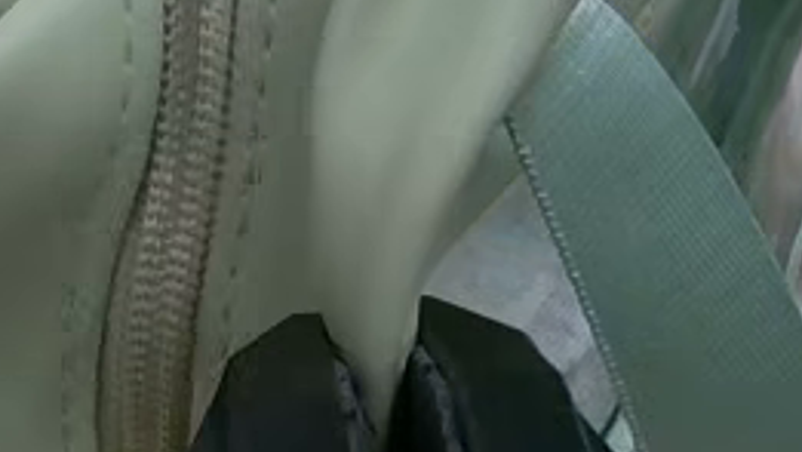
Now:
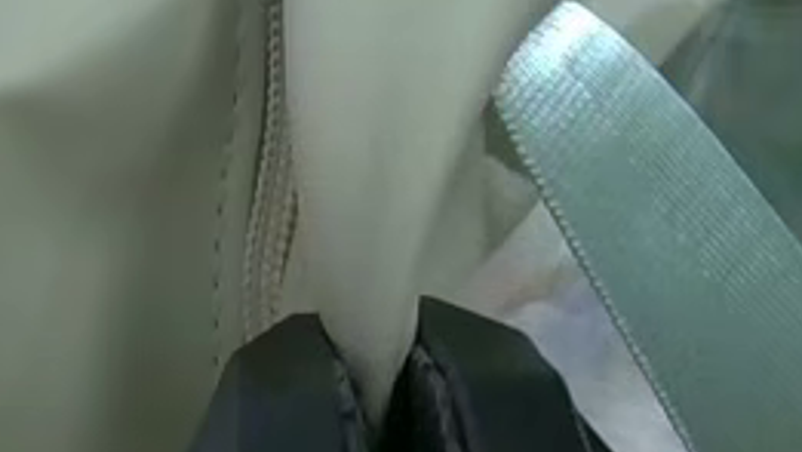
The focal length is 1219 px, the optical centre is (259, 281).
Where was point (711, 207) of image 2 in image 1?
moved
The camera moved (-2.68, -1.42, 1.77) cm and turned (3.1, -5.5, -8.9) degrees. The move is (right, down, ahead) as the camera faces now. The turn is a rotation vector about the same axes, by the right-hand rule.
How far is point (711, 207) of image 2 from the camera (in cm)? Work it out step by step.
Same point in image 1: it moved, so can't triangulate
Depth by eye ≈ 10.8 cm
